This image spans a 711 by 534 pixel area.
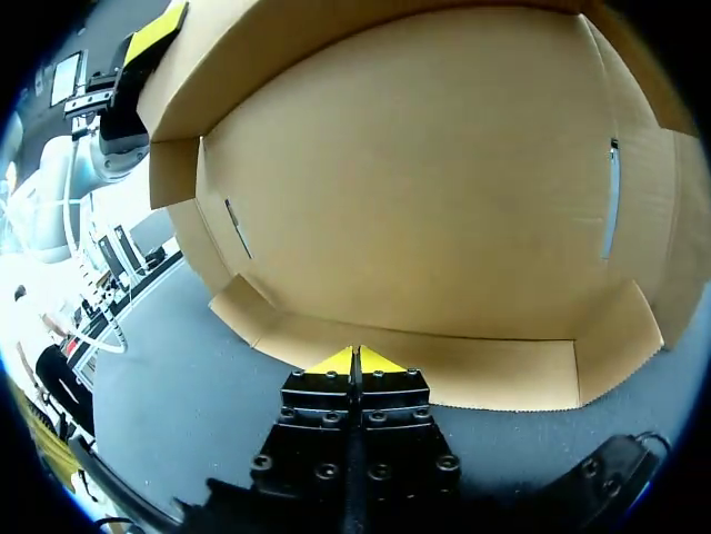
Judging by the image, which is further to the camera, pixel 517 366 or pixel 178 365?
pixel 178 365

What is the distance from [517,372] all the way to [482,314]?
0.03 metres

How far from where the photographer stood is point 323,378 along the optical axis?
0.08m

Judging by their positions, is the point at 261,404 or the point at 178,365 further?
the point at 178,365

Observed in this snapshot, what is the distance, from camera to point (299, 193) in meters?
0.10

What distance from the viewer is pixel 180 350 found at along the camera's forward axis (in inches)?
6.45

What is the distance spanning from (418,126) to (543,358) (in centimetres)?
10.3

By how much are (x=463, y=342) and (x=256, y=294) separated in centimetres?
13.9

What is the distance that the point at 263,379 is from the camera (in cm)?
11.7

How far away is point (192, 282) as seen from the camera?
0.32 meters

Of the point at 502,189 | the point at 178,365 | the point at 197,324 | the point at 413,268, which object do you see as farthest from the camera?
the point at 197,324

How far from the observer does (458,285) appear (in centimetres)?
8.6

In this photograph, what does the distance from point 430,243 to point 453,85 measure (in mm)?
57

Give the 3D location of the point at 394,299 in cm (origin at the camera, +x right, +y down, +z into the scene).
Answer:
(1.7, 1.5, 10.8)

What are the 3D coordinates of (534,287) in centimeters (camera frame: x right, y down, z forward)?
(6.7, 0.8, 7.0)

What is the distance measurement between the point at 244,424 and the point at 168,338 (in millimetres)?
182

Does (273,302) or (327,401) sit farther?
(273,302)

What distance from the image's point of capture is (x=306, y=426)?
0.206 feet

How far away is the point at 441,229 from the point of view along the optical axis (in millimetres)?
80

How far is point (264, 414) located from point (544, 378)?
13.1 centimetres

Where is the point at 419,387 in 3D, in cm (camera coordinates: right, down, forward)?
(2.1, 4.2, 7.2)

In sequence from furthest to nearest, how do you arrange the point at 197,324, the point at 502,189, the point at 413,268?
the point at 197,324 → the point at 413,268 → the point at 502,189

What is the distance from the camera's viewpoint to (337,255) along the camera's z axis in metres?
0.11
